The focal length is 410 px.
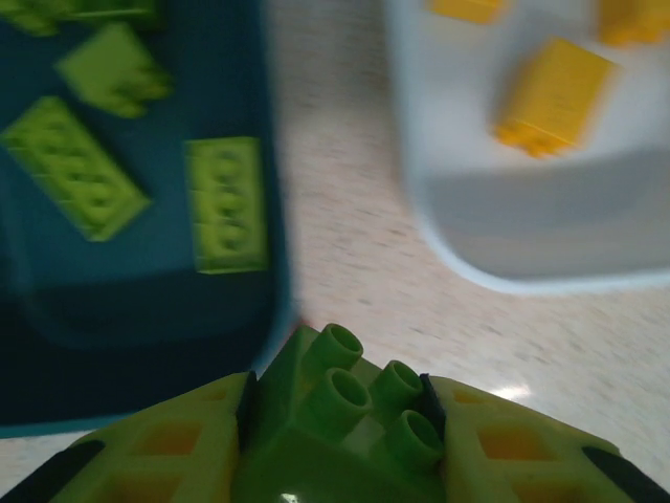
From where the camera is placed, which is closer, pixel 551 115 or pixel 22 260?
pixel 551 115

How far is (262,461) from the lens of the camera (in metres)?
0.060

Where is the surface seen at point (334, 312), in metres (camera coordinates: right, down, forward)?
(0.000, 0.033, 0.219)

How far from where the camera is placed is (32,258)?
0.208 meters

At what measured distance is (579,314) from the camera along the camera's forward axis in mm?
223

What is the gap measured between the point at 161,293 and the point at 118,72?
0.106 m

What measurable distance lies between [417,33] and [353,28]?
3.2 centimetres

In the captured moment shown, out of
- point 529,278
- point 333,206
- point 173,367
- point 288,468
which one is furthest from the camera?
point 333,206

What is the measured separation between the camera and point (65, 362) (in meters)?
0.202

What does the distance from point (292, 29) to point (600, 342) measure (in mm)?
235

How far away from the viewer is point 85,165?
193 millimetres

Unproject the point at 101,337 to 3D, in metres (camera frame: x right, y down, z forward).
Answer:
(-0.123, 0.046, 0.213)

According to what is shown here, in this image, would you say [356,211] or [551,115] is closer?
[551,115]

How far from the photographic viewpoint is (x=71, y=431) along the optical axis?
0.155 meters

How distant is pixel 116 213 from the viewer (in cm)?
19.6

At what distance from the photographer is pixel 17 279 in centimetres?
20.7

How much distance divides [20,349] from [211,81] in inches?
6.33
